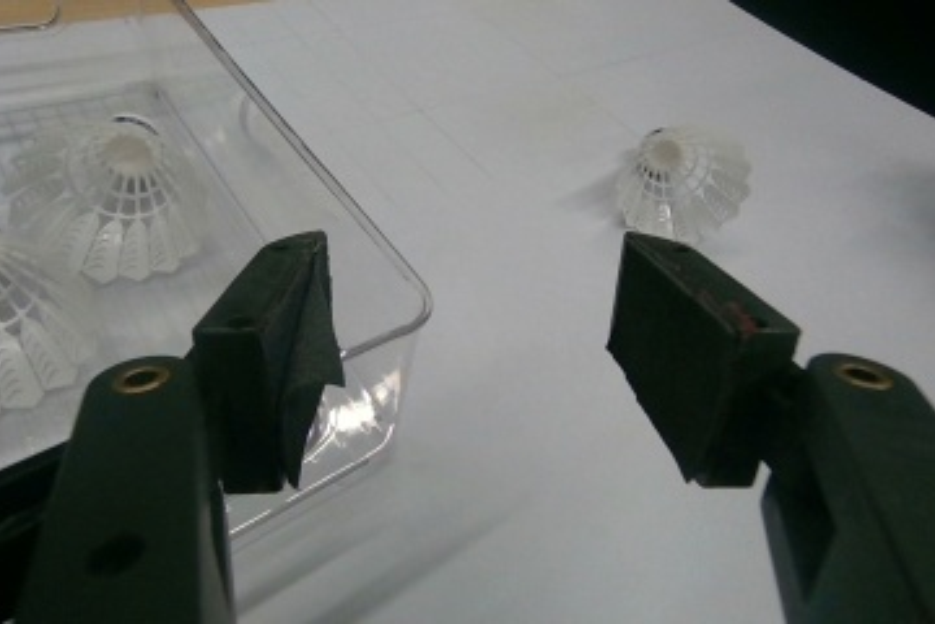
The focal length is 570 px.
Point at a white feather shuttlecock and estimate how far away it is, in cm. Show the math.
Position in the image: (105, 188)
Edge pixels: (89, 124), (122, 277)
Size in the image = √((122 - 89)² + (277 - 124)²) = 157 px
Physical size ≈ 6.4 cm
Distance from the camera = focal length × physical size / size in the image = 570 × 6.4 / 157 = 23.2 cm
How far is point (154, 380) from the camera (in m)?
0.08
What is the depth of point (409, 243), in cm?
26.5
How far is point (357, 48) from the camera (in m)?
0.37
